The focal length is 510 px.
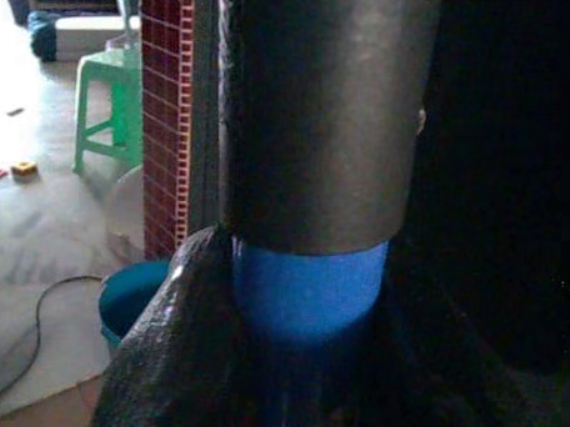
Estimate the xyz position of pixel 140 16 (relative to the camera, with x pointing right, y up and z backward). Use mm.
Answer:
(-271, 368, -932)

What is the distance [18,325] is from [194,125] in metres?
0.618

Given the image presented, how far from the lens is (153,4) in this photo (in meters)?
0.893

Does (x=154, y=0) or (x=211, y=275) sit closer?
(x=211, y=275)

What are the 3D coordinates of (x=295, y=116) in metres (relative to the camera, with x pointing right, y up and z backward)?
(0.001, 0.011, -0.058)

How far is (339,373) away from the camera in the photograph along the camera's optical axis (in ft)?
0.236

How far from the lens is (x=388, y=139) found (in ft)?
0.198

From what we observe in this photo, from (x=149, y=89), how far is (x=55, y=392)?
0.623m

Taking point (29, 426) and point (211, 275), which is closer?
point (211, 275)

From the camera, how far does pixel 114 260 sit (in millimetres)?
1331

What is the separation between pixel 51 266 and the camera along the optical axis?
1276 millimetres

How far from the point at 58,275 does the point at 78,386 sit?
367 millimetres

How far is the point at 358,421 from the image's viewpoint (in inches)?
3.13

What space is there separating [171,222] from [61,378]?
0.385 meters

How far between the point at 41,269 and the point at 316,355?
1.356 metres

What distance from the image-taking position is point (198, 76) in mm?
896

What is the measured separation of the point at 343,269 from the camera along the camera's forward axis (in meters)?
0.063

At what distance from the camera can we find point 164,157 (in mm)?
996

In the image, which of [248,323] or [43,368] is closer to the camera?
[248,323]

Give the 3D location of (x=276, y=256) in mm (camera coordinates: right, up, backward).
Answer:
(-1, -5, -62)
